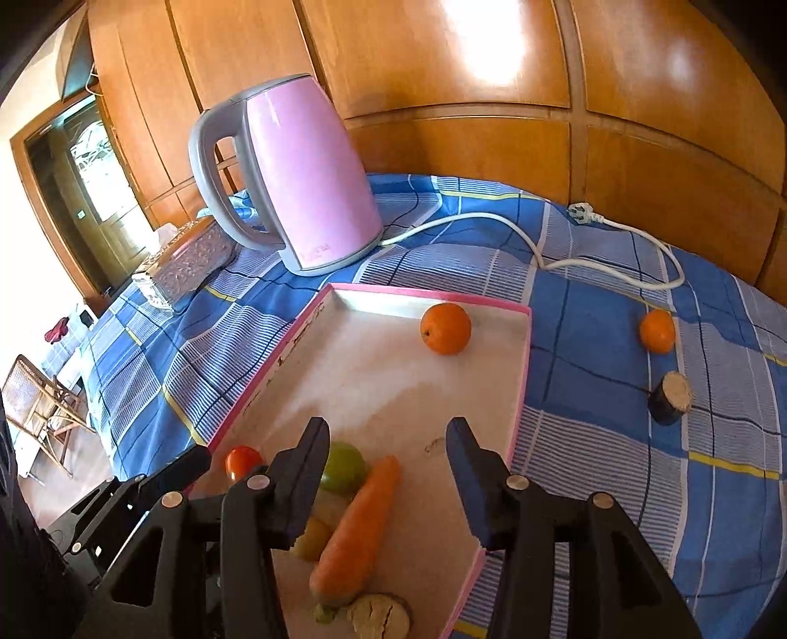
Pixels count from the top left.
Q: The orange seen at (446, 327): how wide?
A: Best guess: 3.7 centimeters.
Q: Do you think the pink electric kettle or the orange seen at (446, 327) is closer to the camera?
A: The closer one is the orange.
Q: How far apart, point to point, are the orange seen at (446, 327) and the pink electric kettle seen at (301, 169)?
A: It comes to 21.6 centimeters.
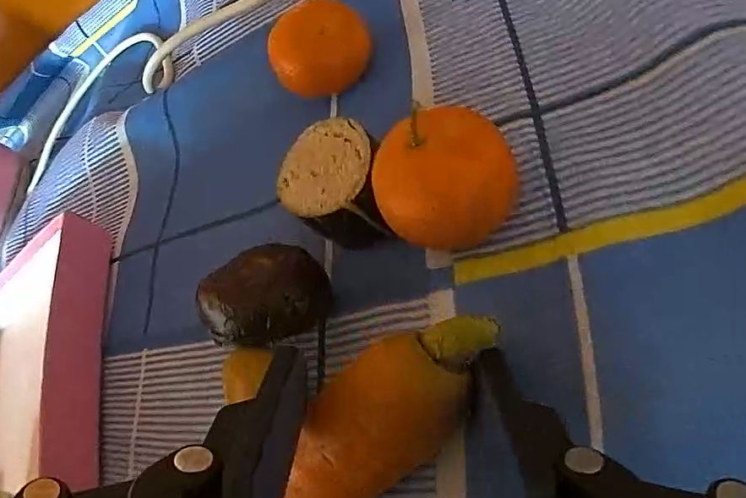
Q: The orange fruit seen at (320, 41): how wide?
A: Best guess: 4.0 centimeters.
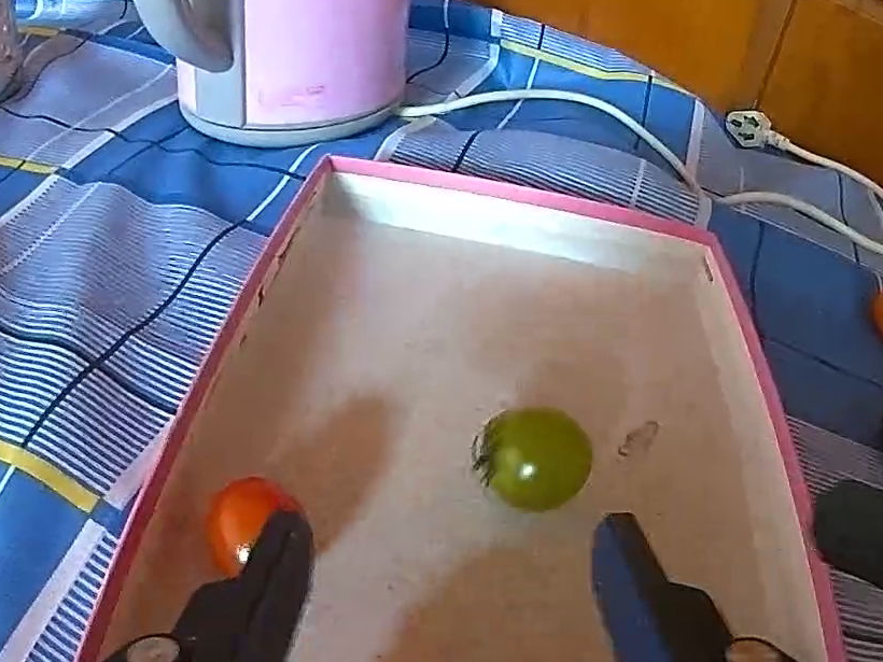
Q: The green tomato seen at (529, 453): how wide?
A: Best guess: 3.4 centimeters.
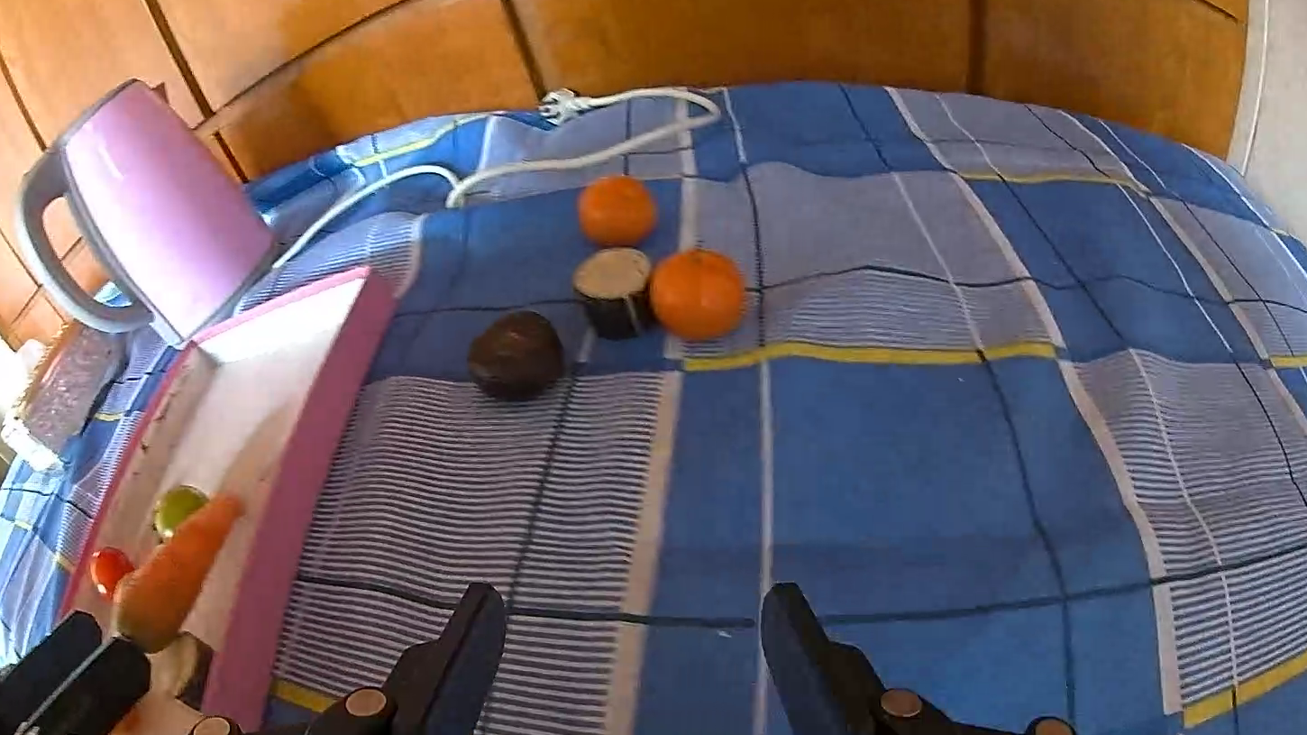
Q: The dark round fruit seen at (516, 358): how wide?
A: Best guess: 3.9 centimeters.
